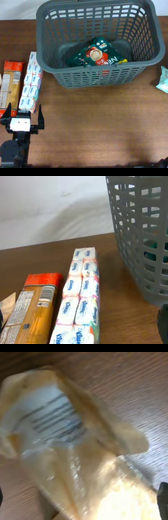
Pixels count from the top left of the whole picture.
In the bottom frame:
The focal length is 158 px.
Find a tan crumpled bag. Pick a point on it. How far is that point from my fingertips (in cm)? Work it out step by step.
Where the fingertips would meet: at (79, 489), depth ≈ 9.5 cm
Tan crumpled bag: at (67, 452), depth ≈ 13.6 cm
Forward = object depth - fingertip depth = 13.6 - 9.5 = 4.1 cm
Right of the fingertips ≈ -1.1 cm
Down from the fingertips ≈ -1.7 cm
Total distance = √(forward² + right² + down²) = √(4.1² + (-1.1)² + (-1.7)²) = 4.6 cm
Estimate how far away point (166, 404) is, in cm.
13.3
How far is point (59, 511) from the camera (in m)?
0.157
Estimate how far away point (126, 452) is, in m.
0.143
